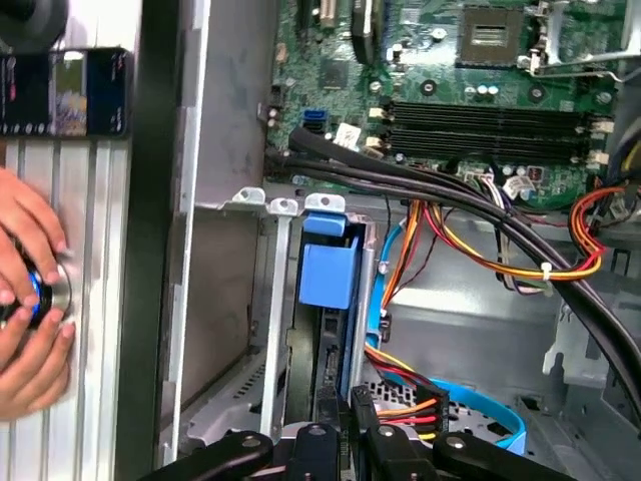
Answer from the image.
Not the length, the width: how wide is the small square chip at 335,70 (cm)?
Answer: 2.2 cm.
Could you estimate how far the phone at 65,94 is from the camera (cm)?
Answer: 35.3 cm.
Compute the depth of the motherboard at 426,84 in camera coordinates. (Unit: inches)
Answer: 11.4 in.
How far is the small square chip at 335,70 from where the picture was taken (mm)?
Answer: 302 mm.
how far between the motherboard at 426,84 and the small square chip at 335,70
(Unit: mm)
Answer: 69 mm.
